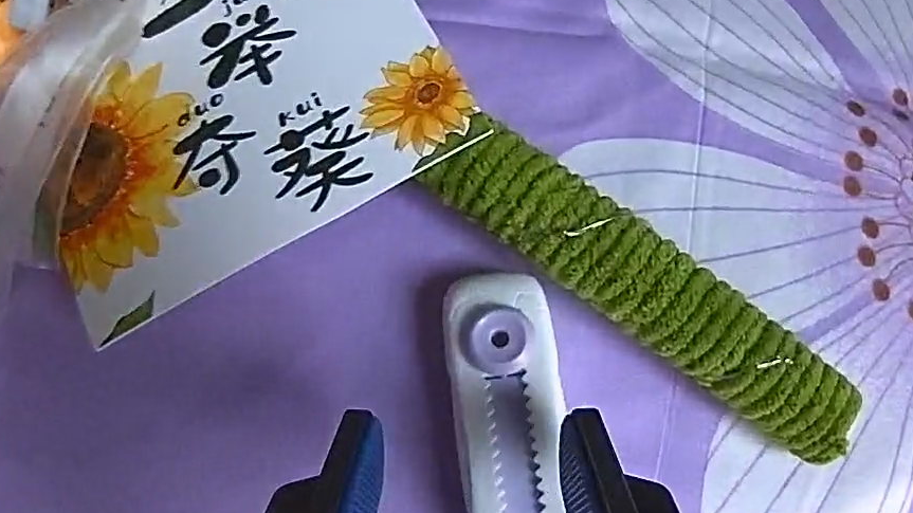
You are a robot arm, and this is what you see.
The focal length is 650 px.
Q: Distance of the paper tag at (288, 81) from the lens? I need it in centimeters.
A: In camera coordinates, the paper tag at (288, 81) has a depth of 15 centimeters.
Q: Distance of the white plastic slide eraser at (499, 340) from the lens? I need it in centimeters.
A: In camera coordinates, the white plastic slide eraser at (499, 340) has a depth of 14 centimeters.
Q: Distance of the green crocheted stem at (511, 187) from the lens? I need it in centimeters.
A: In camera coordinates, the green crocheted stem at (511, 187) has a depth of 14 centimeters.
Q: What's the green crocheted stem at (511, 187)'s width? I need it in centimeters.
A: The breadth of the green crocheted stem at (511, 187) is about 2 centimeters.
